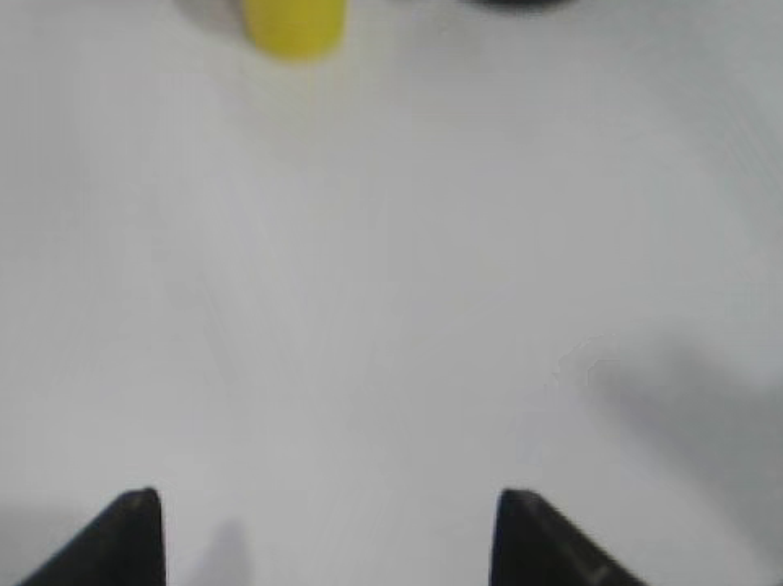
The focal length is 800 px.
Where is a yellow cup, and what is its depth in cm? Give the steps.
Position in the image: (295, 8)
Edges: (244, 13), (344, 13)
Apparent size = 344 − 244 = 100 px
Real size ≈ 4.6 cm
Depth = focal length × real size / apparent size = 800 × 4.6 / 100 = 36.8 cm
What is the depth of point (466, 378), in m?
0.30
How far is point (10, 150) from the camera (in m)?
0.36
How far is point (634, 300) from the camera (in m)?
0.32
